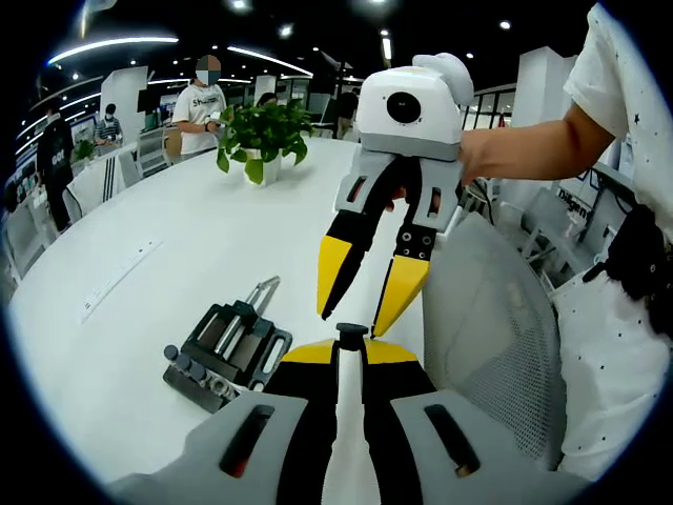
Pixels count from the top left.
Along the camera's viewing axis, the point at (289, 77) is 4800 mm out.
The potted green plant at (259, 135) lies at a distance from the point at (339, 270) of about 630 mm.
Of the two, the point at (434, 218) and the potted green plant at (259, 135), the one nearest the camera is the point at (434, 218).
